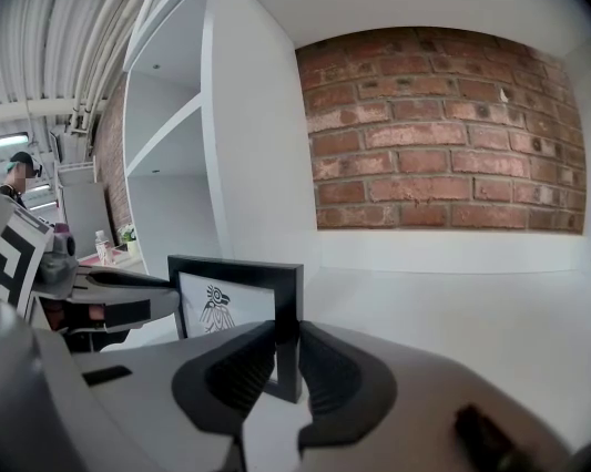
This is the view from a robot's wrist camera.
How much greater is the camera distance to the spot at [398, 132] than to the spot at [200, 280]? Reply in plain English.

From the camera, the spot at [398, 132] is more distant than the spot at [200, 280] by 168 mm.

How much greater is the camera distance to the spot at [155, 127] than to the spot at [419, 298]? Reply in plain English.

From the camera, the spot at [155, 127] is more distant than the spot at [419, 298] by 47 mm.

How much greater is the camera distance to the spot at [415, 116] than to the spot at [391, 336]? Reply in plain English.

From the camera, the spot at [415, 116] is more distant than the spot at [391, 336] by 123 mm.

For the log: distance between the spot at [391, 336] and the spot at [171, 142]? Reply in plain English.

The spot at [391, 336] and the spot at [171, 142] sit about 341 mm from each other.

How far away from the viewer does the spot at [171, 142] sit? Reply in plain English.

The image puts the spot at [171, 142] at a depth of 159 mm.

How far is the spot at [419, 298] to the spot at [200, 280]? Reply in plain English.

The 3D distance between the spot at [419, 298] and the spot at [200, 280] comes to 281 mm.

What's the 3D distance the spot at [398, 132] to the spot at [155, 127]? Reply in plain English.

The estimated distance from the spot at [155, 127] to the spot at [398, 132] is 519 mm.

